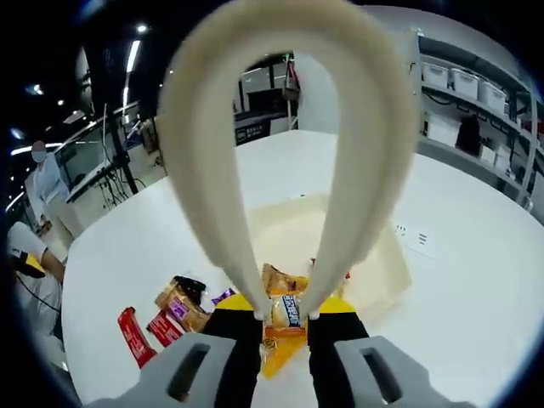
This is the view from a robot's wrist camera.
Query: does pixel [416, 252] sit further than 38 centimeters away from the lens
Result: No.
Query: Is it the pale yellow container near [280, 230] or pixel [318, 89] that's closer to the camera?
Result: pale yellow container near [280, 230]
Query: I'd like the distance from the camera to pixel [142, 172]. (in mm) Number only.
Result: 3012
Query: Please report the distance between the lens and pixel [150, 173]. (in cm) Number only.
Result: 292.3
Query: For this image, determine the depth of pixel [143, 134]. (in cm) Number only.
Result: 282.9
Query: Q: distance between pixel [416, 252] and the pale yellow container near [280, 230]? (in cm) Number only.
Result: 20.4
